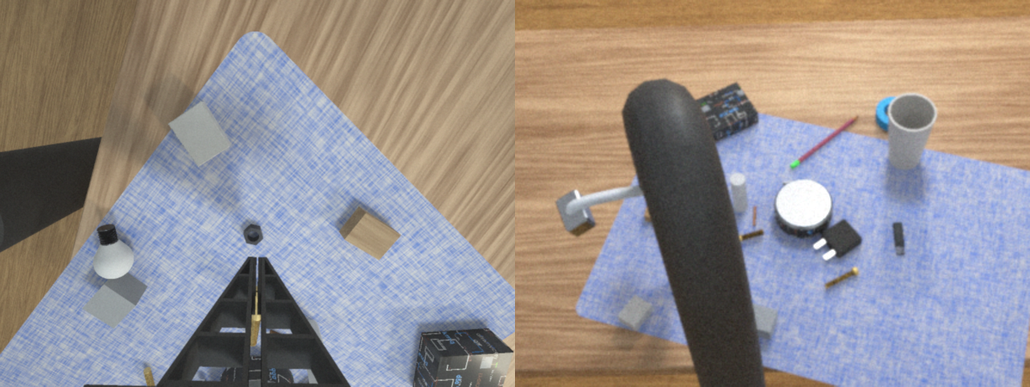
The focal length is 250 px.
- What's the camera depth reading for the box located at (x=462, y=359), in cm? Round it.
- 25 cm
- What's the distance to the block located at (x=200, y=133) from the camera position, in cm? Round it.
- 19 cm
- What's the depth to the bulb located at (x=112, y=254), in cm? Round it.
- 21 cm
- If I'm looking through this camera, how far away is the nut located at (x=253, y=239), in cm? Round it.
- 23 cm
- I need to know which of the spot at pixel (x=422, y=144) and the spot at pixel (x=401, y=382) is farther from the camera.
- the spot at pixel (x=401, y=382)
